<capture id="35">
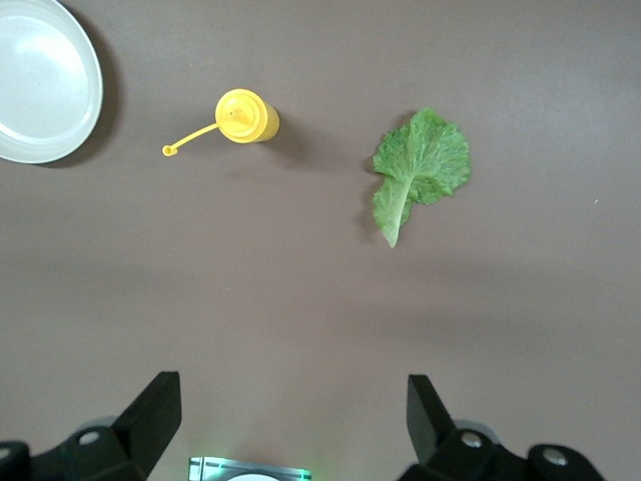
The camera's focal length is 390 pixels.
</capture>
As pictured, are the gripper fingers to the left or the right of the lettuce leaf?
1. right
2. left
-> 2. left
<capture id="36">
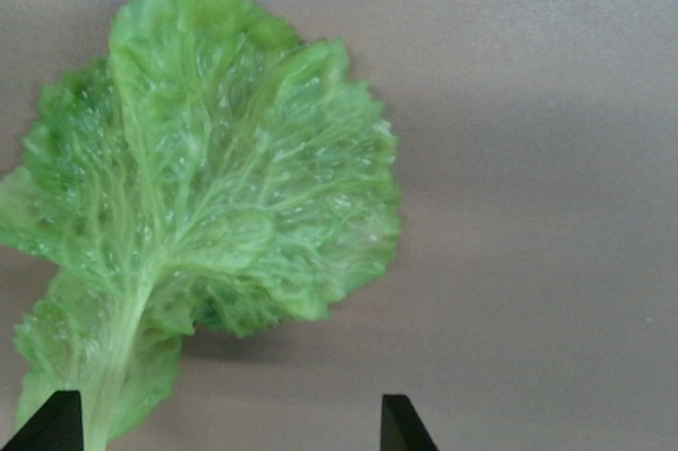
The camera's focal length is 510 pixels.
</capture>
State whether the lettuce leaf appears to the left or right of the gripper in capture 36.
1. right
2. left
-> 2. left
